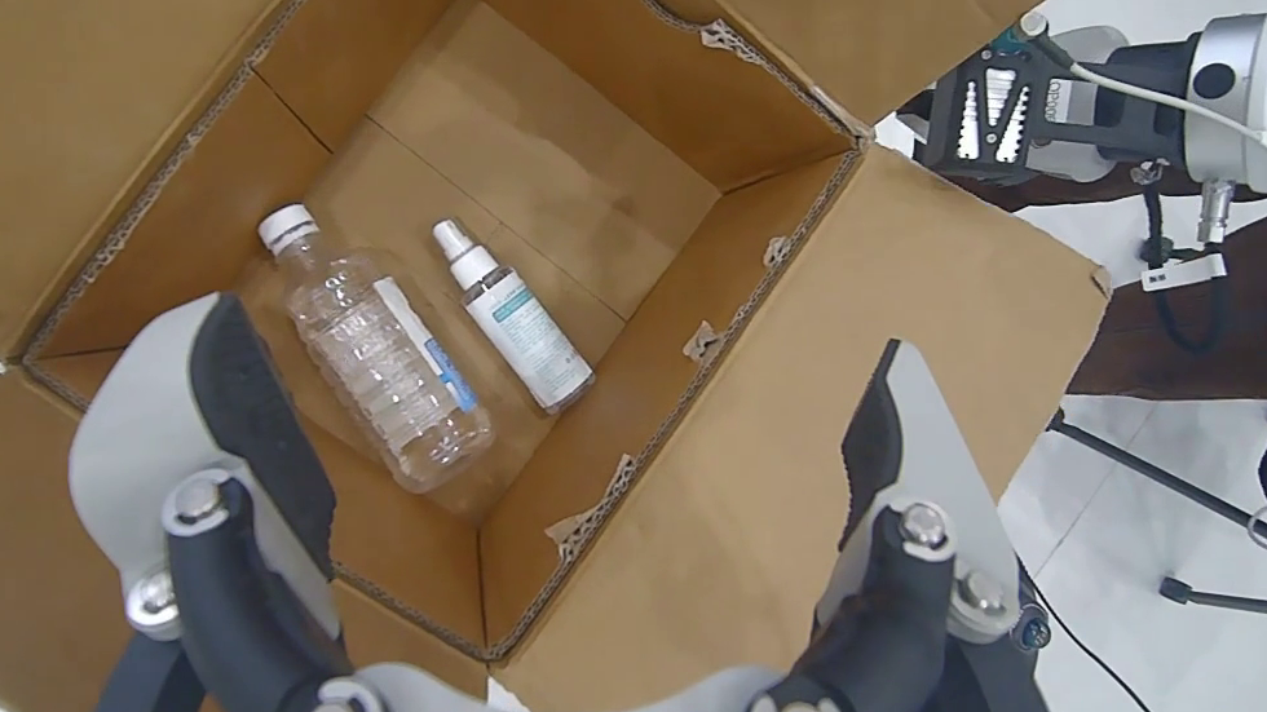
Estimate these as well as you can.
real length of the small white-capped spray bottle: 14.1 centimeters.
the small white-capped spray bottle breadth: 4.0 centimeters.
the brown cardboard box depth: 35.3 centimeters.
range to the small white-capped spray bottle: 38.6 centimeters.
